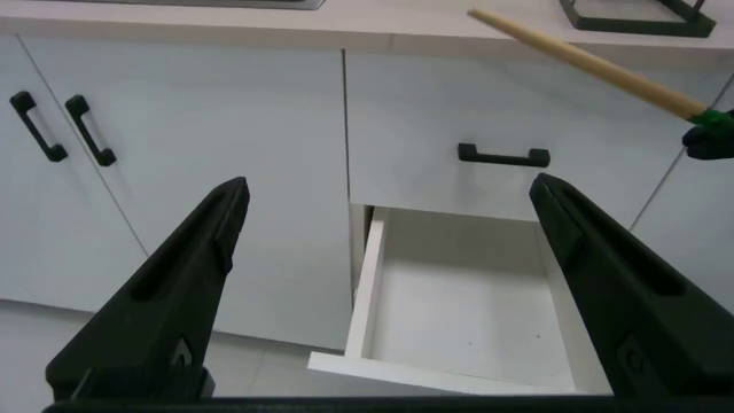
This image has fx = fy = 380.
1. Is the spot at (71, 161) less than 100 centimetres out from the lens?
yes
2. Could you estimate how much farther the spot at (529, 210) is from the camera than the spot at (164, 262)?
41.2 centimetres
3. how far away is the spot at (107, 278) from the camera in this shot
76.0 centimetres
